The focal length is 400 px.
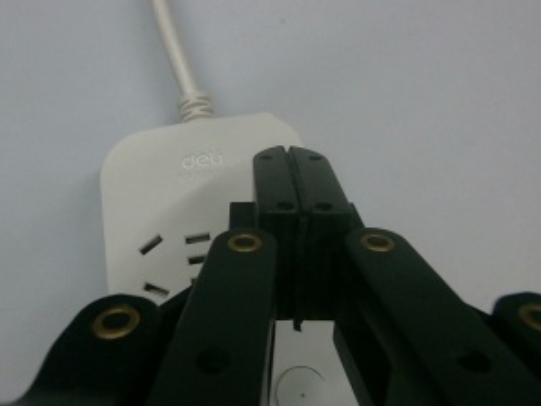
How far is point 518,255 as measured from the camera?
0.523 ft

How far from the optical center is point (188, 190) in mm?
129

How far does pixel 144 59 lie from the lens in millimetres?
177

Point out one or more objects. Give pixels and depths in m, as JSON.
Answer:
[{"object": "power strip", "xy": [164, 195], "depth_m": 0.128}]

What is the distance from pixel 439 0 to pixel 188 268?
17.8cm

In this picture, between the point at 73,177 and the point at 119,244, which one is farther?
the point at 73,177

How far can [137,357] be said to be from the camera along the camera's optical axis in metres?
0.055

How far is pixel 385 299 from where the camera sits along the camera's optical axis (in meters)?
0.062

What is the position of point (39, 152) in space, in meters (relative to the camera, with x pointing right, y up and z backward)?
(-0.096, 0.021, -0.160)

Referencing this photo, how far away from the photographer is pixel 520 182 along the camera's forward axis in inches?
6.64

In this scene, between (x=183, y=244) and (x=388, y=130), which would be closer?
(x=183, y=244)

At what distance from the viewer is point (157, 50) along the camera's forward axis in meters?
0.179

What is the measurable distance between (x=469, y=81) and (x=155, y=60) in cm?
14.3

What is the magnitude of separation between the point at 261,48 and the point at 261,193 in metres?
0.115

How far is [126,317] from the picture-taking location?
62 millimetres

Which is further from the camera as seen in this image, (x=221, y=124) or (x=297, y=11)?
(x=297, y=11)

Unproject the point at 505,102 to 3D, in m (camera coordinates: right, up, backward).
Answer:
(0.106, 0.045, -0.180)

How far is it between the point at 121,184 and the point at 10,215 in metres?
0.059
